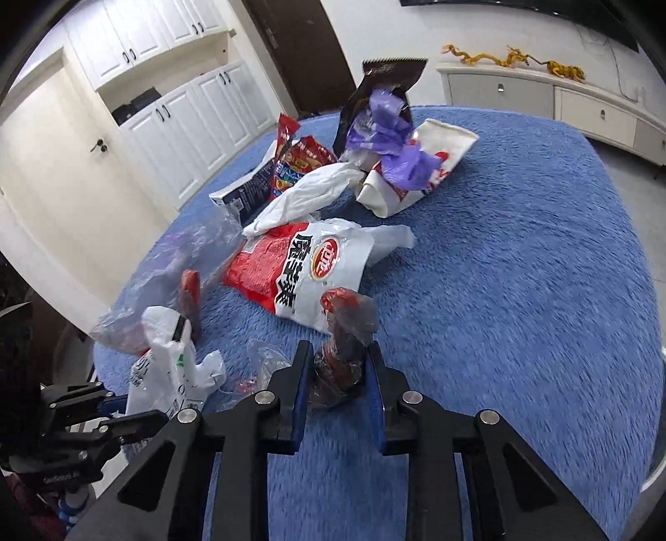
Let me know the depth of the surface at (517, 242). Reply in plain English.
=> The surface at (517, 242) lies at roughly 13.6 centimetres from the camera.
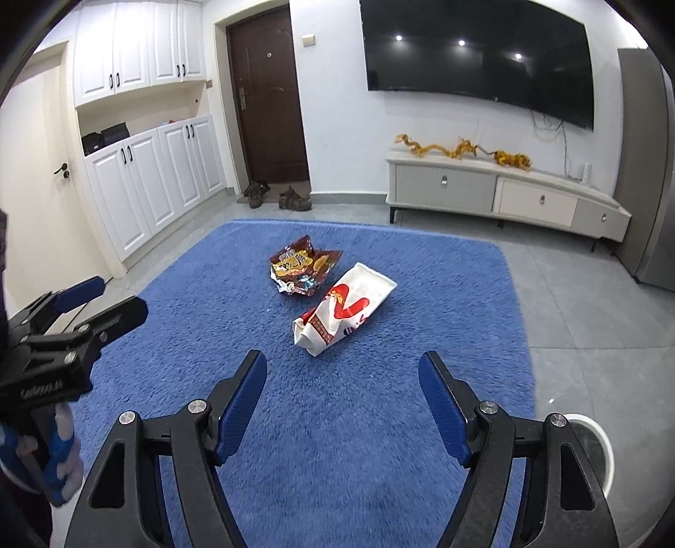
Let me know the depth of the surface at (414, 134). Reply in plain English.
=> The surface at (414, 134) lies at roughly 138.8 centimetres from the camera.
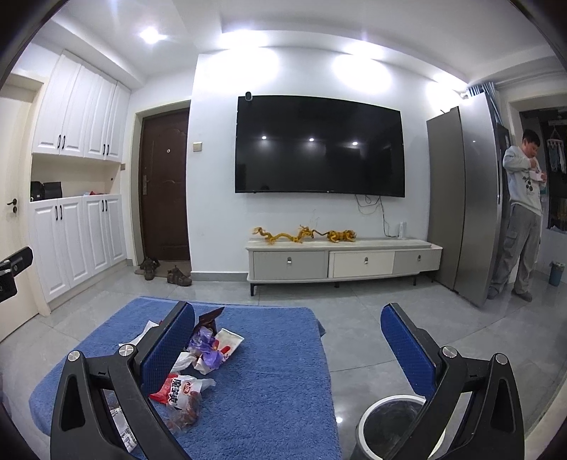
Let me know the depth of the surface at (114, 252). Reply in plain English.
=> The surface at (114, 252) lies at roughly 203.7 centimetres from the camera.
